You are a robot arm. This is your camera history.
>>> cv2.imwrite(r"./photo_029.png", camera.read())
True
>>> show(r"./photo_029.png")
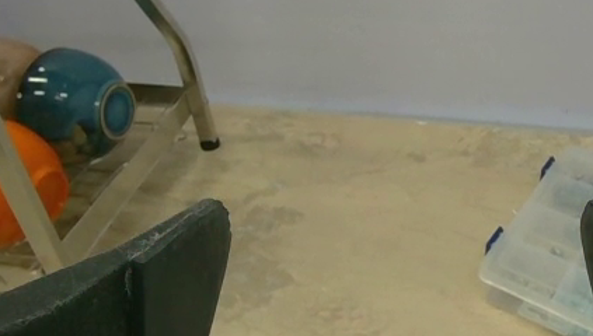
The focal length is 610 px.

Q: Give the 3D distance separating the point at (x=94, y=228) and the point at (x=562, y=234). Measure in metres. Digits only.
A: 0.413
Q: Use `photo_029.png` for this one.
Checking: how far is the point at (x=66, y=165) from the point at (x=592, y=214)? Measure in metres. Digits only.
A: 0.615
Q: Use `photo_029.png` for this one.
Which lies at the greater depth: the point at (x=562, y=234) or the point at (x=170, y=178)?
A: point at (x=170, y=178)
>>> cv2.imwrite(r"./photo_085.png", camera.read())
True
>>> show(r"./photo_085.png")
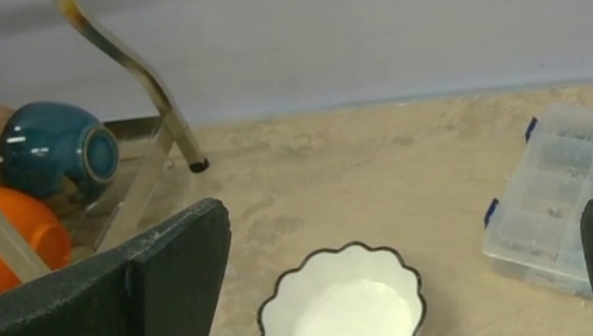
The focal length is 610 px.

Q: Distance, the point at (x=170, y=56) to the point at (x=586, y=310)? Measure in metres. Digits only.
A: 0.584
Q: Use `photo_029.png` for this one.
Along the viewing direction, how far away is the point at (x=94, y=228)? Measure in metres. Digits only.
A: 0.576
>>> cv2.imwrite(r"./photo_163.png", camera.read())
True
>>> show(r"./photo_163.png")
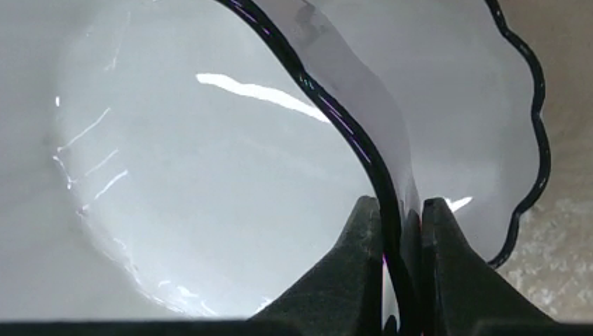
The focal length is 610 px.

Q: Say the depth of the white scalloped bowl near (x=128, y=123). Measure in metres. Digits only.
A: 0.176
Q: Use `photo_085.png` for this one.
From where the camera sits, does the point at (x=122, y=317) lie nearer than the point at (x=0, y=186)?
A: yes
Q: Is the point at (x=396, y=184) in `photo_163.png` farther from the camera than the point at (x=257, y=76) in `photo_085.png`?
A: no
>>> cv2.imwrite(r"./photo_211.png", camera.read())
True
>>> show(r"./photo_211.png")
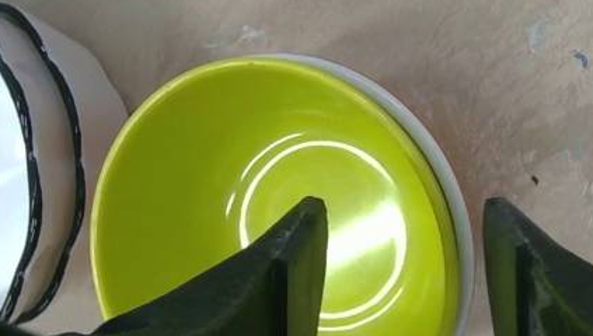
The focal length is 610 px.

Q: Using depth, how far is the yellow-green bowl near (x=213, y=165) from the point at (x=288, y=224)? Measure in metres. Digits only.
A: 0.088
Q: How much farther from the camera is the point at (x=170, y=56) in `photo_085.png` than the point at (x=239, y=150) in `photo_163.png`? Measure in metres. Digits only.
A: 0.650
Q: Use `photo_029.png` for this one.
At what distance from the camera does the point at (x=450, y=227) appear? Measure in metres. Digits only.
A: 0.594
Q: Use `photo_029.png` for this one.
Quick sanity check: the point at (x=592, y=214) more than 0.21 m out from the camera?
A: no
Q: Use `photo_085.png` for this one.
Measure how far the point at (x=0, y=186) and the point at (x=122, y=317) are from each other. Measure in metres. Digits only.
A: 0.561
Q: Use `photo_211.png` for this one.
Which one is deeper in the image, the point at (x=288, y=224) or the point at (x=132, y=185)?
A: point at (x=132, y=185)
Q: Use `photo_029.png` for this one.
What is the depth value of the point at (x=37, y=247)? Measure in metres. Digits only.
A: 0.509
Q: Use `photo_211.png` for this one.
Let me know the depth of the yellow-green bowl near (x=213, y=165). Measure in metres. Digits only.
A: 0.209
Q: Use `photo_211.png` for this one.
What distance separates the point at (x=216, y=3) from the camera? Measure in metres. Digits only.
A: 0.248
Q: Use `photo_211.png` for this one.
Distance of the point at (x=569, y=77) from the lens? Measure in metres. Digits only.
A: 0.194
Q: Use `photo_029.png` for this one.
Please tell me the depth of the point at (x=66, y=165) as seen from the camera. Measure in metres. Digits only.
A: 0.673
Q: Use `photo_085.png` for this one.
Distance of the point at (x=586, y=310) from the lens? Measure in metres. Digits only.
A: 0.474
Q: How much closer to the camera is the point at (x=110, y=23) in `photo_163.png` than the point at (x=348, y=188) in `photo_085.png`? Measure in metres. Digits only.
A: 0.504
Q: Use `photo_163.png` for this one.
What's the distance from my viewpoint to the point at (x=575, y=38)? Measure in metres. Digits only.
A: 0.225
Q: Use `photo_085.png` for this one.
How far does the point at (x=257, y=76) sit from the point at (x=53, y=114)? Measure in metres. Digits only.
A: 0.248
